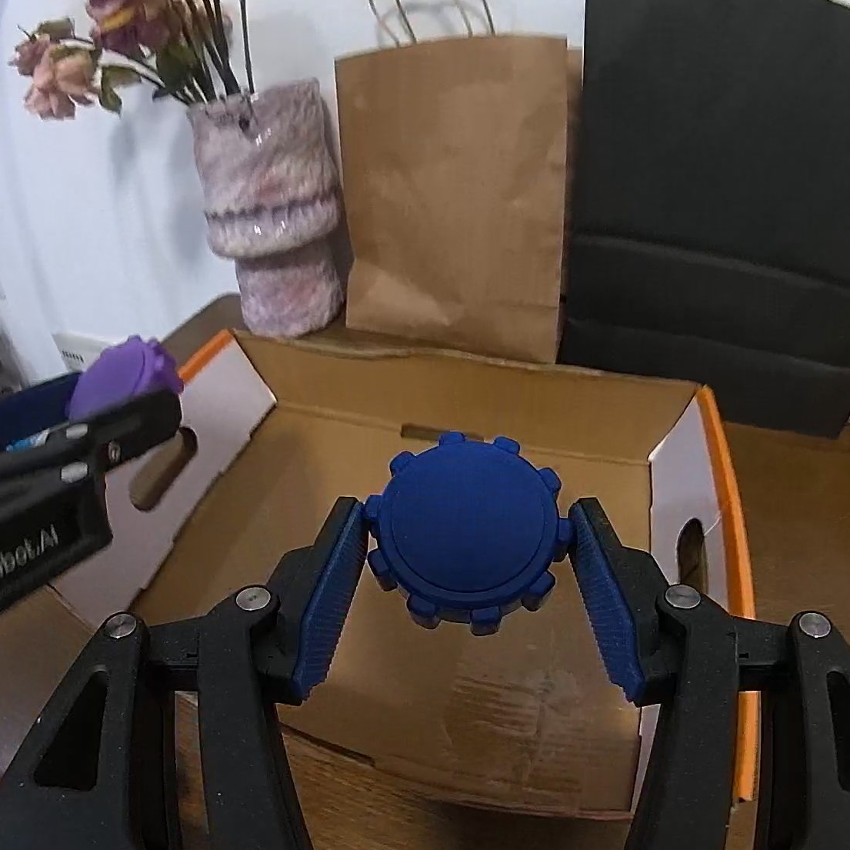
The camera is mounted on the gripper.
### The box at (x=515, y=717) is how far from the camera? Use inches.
Depth: 6.9 inches.

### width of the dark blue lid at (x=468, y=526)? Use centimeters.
Around 4.9 centimeters, I'd say.

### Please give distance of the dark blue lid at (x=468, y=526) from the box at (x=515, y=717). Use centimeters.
It comes to 13.7 centimeters.

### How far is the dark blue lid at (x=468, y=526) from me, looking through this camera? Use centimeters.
It's about 10.7 centimeters away.

